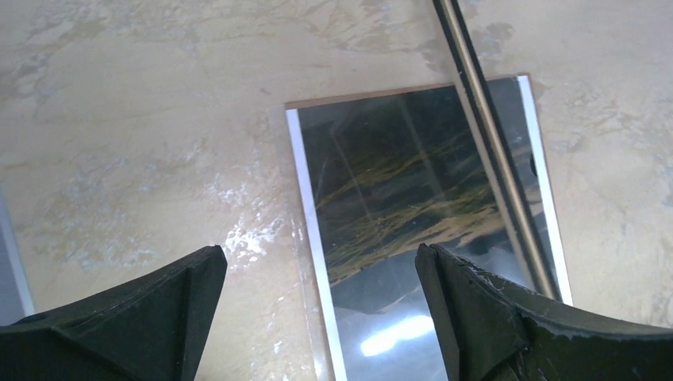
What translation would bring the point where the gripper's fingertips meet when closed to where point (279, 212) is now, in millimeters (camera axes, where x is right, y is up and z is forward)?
(-60, 5, 226)

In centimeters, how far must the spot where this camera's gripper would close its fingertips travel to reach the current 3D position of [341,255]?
23.5

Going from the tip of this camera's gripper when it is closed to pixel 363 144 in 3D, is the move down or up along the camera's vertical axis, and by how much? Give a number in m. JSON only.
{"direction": "up", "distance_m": 0.081}

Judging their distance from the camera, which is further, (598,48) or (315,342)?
(598,48)

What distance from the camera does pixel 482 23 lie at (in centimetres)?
41.7

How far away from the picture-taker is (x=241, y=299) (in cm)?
36.4

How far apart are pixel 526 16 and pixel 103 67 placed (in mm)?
499

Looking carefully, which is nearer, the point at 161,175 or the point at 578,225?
the point at 161,175

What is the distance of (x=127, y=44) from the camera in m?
0.36

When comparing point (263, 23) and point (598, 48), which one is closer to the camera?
point (263, 23)

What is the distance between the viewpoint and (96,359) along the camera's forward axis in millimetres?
70

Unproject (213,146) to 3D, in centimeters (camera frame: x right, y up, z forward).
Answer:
(-13.8, 5.1, 36.9)

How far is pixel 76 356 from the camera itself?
6.5 centimetres

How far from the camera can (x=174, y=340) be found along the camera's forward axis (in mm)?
102

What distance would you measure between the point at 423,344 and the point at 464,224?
0.479 ft

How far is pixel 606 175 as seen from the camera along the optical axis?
0.43 metres

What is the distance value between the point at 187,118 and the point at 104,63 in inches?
4.07

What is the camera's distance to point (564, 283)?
41.2cm

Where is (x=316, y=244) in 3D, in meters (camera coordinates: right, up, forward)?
(-0.028, -0.055, 0.376)

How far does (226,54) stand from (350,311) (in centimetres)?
31.6

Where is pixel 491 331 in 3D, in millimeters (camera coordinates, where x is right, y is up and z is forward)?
(38, -35, 86)

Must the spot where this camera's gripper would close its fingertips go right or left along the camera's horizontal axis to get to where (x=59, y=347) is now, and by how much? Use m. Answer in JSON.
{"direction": "left", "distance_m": 0.043}

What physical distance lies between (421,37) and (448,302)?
1.209ft

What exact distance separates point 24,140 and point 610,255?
681mm

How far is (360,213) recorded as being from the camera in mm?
384
